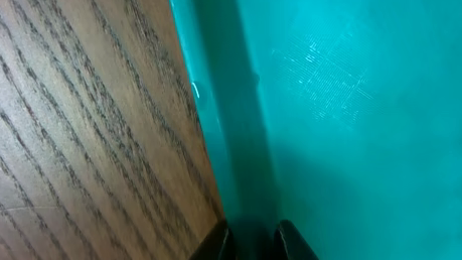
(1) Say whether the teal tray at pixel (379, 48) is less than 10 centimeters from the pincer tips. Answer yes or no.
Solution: Yes
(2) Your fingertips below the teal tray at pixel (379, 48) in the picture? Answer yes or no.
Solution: Yes
